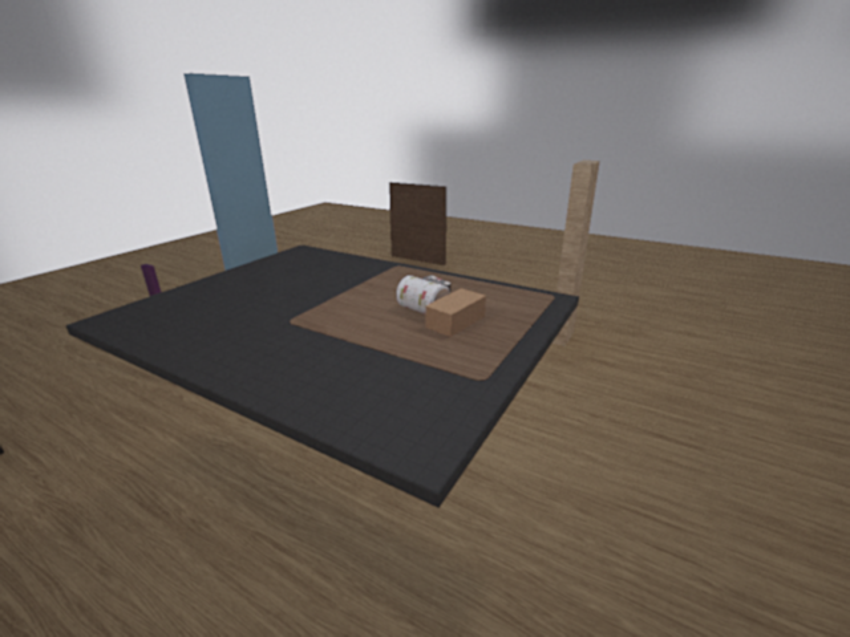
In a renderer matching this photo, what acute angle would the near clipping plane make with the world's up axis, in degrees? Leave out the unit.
26
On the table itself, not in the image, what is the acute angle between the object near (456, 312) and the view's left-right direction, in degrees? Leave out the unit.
50
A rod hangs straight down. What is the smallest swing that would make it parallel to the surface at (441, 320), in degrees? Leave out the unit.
0
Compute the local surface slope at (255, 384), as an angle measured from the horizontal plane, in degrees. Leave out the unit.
0
